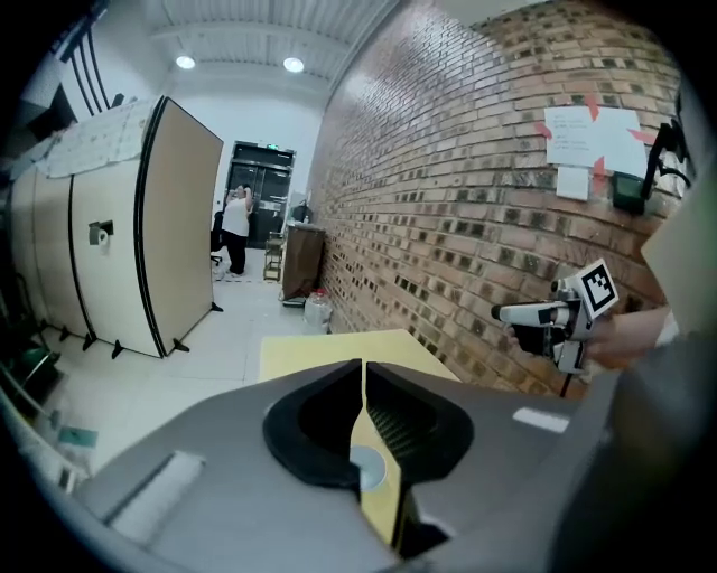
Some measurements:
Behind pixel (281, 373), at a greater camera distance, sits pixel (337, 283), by 1.24 m.
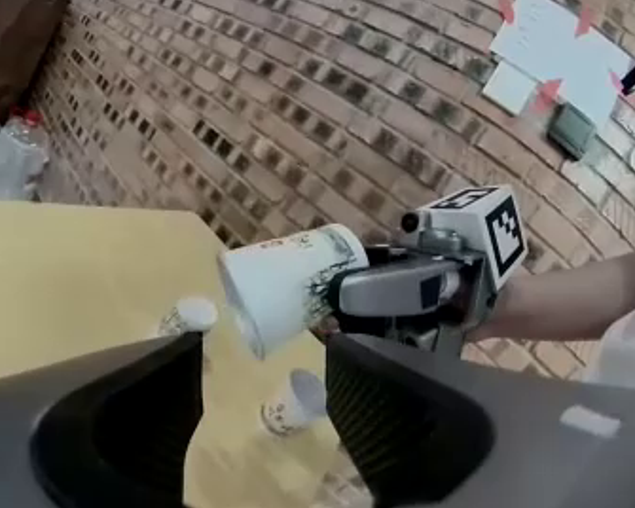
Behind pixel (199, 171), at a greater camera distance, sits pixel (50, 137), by 0.25 m.
